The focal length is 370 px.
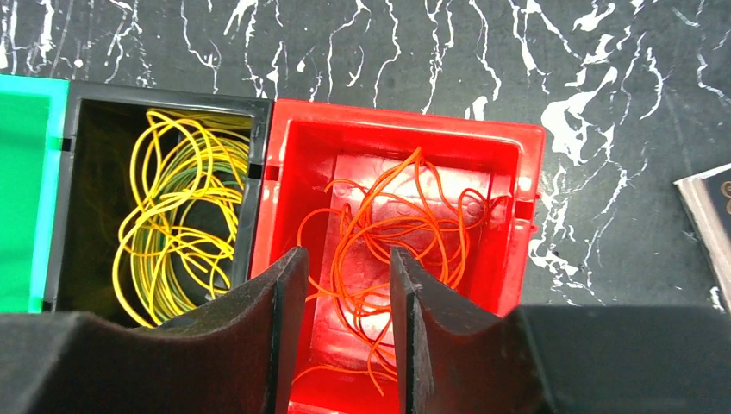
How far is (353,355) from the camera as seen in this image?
24.6 centimetres

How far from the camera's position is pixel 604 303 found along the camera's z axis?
219 mm

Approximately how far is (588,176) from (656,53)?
3.08 inches

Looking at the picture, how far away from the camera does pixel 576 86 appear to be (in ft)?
0.719

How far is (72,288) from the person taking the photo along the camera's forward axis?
20.8 centimetres

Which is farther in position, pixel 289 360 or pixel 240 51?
pixel 240 51

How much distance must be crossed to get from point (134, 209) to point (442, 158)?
199 mm

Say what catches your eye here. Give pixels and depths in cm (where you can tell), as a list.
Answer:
- yellow cables (172, 224)
- orange cables (388, 224)
- red bin (405, 116): 16.2 cm
- black bin (164, 99): 18.7 cm

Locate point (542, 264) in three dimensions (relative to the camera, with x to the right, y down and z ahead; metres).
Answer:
(0.106, 0.032, 0.224)

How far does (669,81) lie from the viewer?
0.209m

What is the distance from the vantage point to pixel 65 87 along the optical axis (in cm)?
19.9

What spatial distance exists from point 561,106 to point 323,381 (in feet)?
0.721

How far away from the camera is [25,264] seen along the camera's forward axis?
0.962 feet

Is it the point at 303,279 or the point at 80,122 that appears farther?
the point at 80,122

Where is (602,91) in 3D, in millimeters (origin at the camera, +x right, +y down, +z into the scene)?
(138, -70, 216)

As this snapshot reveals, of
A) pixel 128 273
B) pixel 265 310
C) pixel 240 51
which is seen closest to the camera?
pixel 265 310

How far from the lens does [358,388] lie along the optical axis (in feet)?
0.744

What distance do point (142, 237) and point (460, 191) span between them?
0.209 metres
